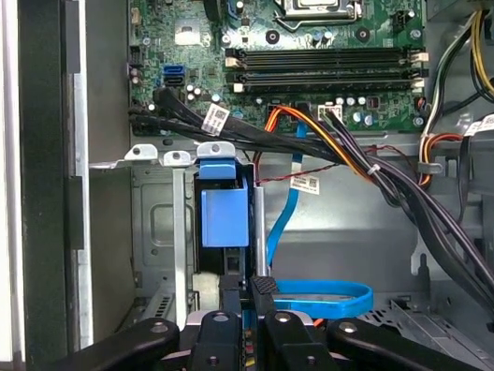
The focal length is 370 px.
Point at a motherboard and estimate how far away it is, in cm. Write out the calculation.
Pixel: (255, 15)
Endpoints: (129, 26), (423, 26)
Size in the image = 423 - 129 = 294 px
Actual size ≈ 24.7 cm
Depth = focal length · actual size / size in the image = 370 · 24.7 / 294 = 31.1 cm
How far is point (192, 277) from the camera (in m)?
0.174
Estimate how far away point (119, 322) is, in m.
0.261
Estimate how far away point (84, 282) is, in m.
0.161
